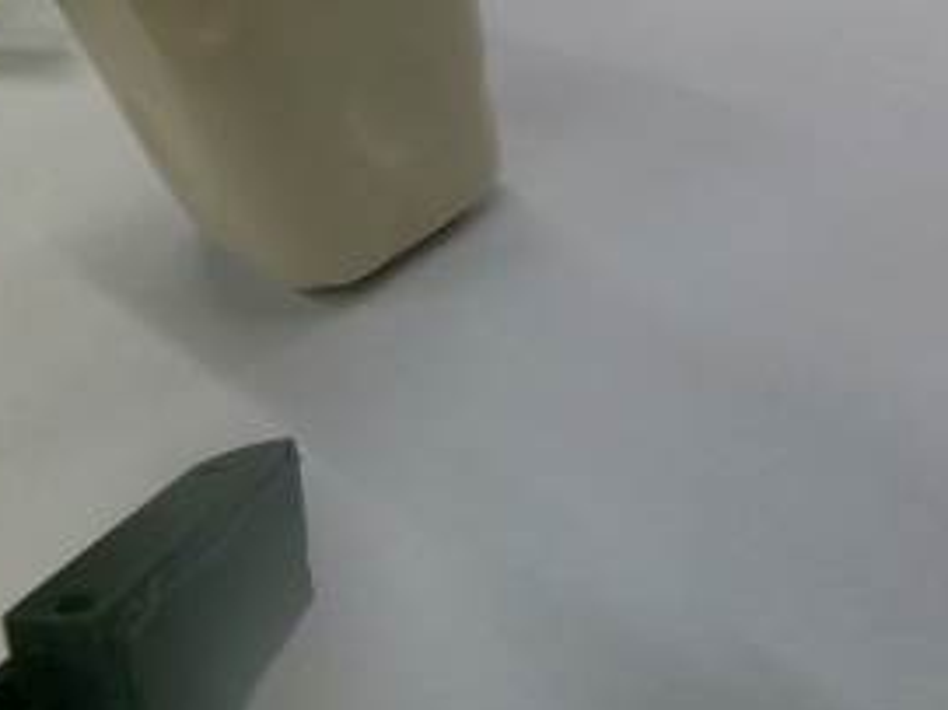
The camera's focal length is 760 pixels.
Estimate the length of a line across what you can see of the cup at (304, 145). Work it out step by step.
Real span ≈ 9.3 cm
Edge pixels: (141, 145), (498, 145)
Span in pixels = 498 - 141 = 357 px
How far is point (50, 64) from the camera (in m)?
0.327
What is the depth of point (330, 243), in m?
0.193
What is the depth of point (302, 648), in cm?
14.6
